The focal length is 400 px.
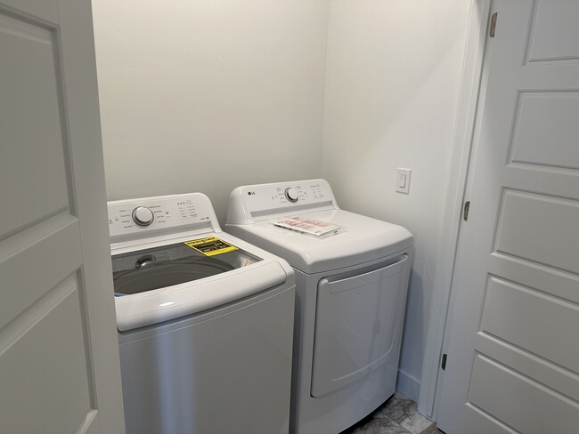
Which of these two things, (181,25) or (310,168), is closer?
(181,25)

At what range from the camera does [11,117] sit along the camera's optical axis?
534 mm

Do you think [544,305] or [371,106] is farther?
[371,106]

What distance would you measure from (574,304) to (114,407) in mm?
1471

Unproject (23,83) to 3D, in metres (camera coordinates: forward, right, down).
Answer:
(0.56, -0.37, -0.19)

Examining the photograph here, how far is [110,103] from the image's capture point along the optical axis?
1.61 metres

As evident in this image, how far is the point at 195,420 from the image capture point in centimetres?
124

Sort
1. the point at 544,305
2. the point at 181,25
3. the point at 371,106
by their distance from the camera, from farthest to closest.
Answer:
the point at 371,106
the point at 181,25
the point at 544,305

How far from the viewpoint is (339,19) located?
214cm

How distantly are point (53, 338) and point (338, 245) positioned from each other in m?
1.07

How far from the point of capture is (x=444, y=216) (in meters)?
1.77

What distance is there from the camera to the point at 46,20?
61cm

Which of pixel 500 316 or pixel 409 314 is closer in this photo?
pixel 500 316

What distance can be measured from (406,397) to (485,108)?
1477mm

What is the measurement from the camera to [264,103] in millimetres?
2068

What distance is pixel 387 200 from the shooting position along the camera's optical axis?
6.72 feet

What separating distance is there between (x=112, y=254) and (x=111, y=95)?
2.15 feet

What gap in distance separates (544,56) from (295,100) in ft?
3.86

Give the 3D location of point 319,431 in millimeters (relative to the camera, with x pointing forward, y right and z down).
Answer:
(1712, 128, 924)

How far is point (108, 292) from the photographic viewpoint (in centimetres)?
86

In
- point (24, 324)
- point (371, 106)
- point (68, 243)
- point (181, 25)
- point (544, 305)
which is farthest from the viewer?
point (371, 106)

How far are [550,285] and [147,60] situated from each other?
5.89 feet

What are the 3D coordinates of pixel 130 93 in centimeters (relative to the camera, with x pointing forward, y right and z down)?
(166, -66, -51)
